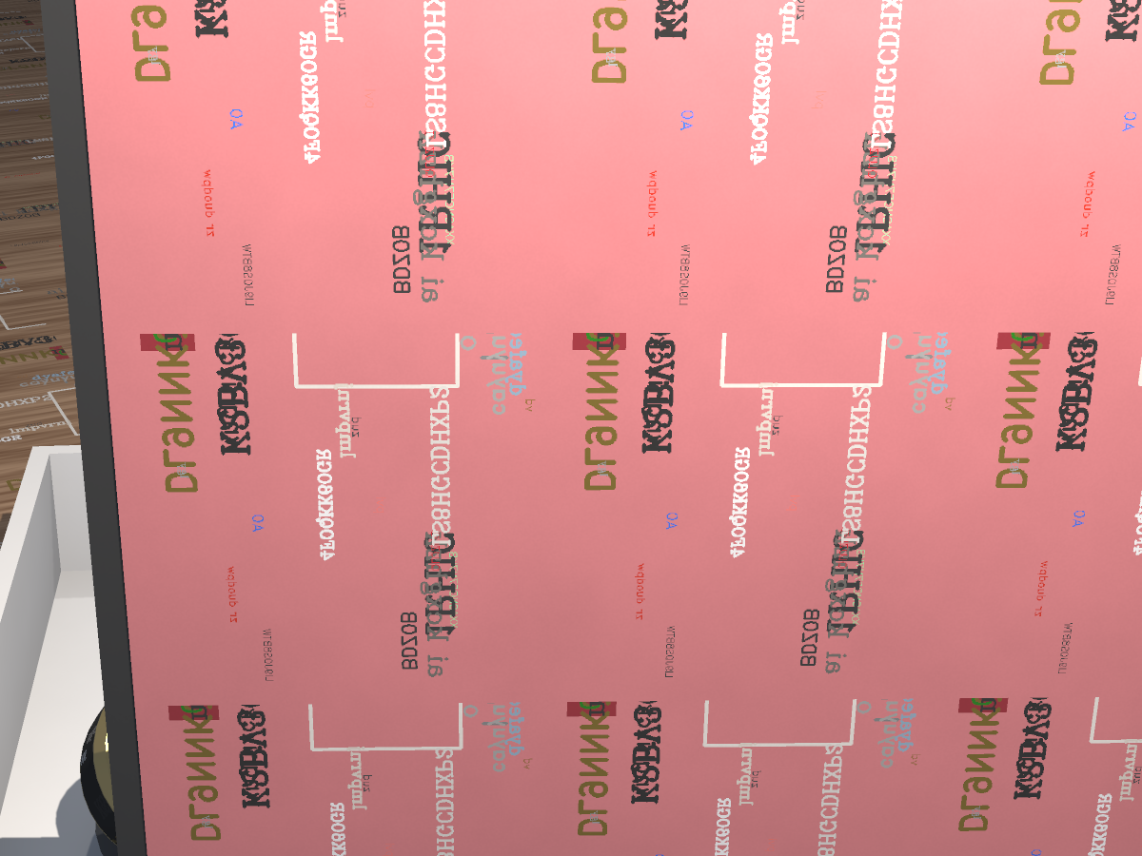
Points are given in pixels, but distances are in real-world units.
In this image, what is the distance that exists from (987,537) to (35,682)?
0.596 m

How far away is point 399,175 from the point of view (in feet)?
1.795

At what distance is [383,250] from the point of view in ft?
1.822

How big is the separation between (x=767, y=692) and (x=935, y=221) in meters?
0.153

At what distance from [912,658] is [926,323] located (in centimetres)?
10.7

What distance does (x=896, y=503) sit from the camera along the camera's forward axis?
59.3 centimetres

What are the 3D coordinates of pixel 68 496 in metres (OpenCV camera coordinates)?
(-0.275, 0.038, 1.129)

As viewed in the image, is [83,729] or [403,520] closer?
[403,520]

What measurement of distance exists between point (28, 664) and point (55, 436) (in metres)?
0.322

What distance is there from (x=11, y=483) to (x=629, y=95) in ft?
2.647

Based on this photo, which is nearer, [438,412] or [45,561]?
[438,412]

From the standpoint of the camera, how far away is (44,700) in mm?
1023

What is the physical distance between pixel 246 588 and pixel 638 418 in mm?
124

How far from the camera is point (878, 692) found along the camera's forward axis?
2.029ft

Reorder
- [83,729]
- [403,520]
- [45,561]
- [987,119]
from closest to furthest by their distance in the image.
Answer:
1. [987,119]
2. [403,520]
3. [83,729]
4. [45,561]

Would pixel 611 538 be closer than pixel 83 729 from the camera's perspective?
Yes

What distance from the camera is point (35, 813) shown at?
935mm

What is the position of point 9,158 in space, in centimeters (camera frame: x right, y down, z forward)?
(-51.1, -24.5, 187.5)

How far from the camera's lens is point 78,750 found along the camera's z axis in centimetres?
98.2

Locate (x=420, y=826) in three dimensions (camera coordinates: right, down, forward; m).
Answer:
(-0.046, 0.122, 0.631)

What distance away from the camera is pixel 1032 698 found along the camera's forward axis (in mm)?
622

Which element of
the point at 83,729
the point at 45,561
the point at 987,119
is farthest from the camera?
the point at 45,561

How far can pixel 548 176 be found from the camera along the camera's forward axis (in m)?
0.549
